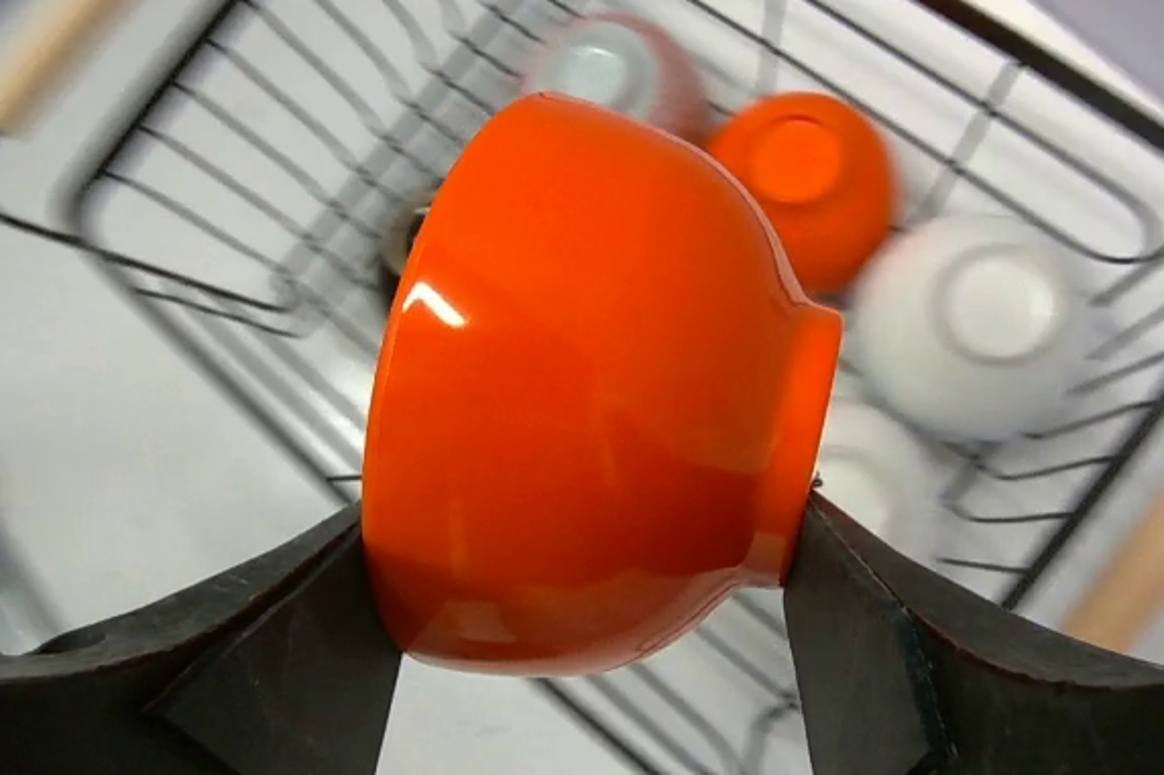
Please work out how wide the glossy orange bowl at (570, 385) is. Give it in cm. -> around 6.5cm
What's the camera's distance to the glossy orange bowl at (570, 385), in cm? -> around 10.7cm
